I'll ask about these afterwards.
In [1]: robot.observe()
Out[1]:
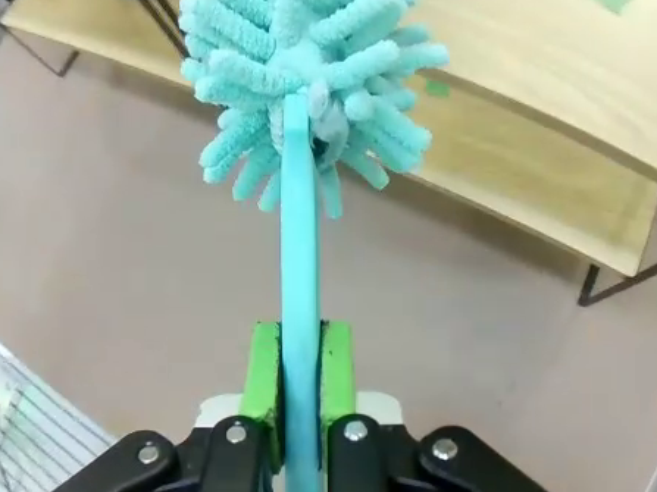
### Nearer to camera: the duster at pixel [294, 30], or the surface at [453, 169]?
duster at pixel [294, 30]

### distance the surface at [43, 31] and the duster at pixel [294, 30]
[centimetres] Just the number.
56.9

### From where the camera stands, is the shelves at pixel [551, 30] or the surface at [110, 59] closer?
shelves at pixel [551, 30]

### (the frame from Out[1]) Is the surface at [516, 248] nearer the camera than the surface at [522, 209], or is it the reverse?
surface at [522, 209]

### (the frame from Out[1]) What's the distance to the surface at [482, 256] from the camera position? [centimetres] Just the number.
57.9

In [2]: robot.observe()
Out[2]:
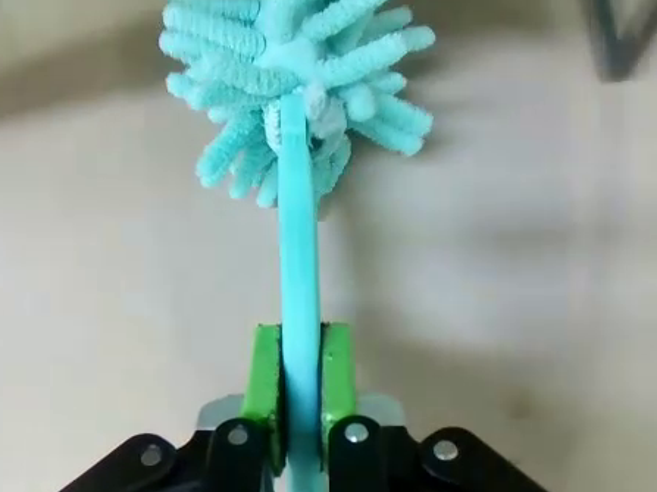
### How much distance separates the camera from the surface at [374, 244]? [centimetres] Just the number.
19.2

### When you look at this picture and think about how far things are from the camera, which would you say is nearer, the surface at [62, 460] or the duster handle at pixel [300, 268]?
duster handle at pixel [300, 268]

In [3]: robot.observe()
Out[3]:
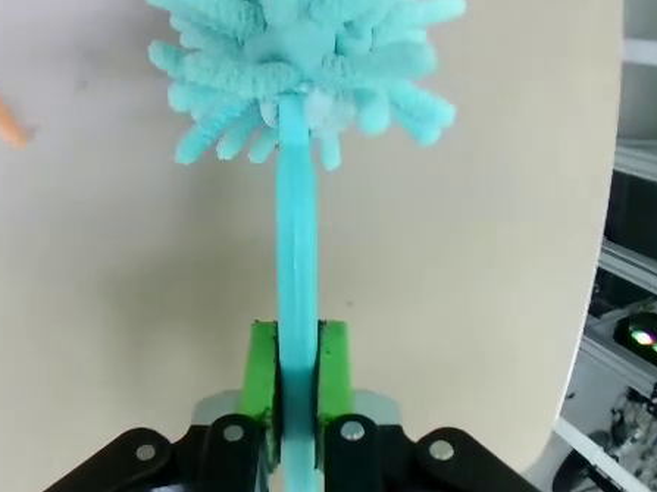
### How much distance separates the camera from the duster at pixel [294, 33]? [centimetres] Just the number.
12.9

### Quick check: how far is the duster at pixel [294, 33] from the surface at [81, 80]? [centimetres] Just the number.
9.9

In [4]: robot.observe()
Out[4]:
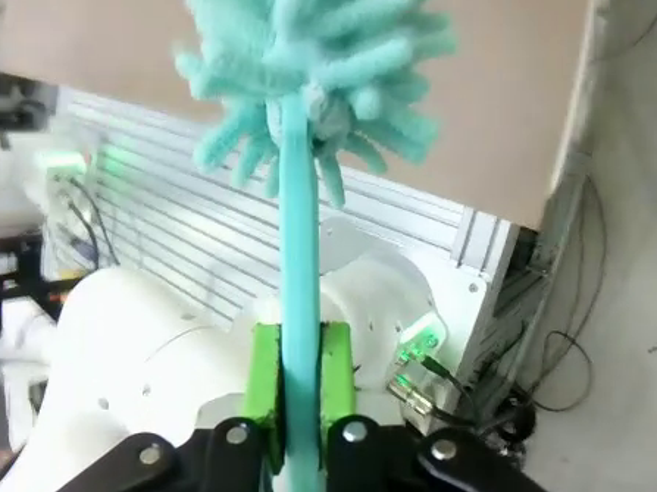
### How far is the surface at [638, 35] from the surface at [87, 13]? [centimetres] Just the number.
117.5

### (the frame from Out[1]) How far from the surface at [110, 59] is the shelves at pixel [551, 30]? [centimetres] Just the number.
46.4

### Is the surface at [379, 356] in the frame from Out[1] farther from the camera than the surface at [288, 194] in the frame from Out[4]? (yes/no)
Yes

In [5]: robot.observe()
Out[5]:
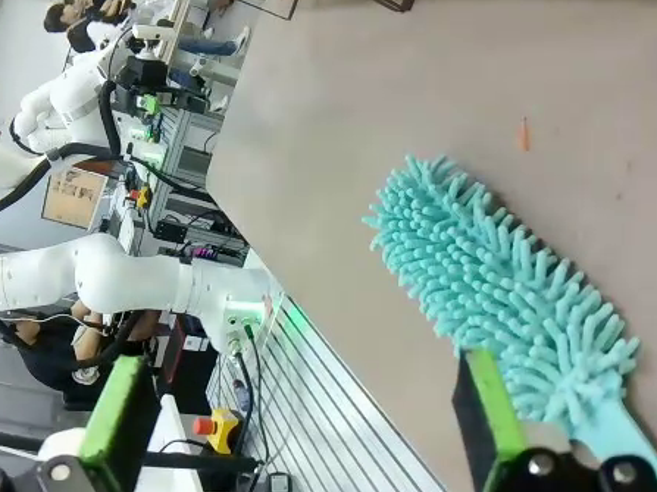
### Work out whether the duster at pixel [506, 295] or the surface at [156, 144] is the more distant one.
surface at [156, 144]

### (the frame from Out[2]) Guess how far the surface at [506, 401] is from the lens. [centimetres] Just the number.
17.7

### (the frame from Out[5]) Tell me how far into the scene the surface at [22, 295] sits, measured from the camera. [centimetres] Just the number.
87.8

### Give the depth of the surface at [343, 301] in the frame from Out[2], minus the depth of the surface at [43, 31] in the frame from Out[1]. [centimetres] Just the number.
-36.7

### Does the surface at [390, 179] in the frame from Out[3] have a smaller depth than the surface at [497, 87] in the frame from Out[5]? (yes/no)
Yes

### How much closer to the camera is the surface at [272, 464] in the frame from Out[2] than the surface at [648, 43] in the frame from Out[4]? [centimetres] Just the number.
91.8

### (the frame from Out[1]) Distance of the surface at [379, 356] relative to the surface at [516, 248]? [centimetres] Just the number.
19.4

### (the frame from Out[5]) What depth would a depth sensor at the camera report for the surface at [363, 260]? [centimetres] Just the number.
58.7

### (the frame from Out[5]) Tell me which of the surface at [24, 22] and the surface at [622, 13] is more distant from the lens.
surface at [24, 22]

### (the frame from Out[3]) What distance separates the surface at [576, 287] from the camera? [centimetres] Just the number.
32.7

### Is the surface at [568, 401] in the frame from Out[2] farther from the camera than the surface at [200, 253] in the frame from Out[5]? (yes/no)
No

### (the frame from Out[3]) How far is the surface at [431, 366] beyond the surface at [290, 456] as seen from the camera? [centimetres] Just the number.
16.7

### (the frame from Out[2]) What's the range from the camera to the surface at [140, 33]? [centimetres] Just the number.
22.5

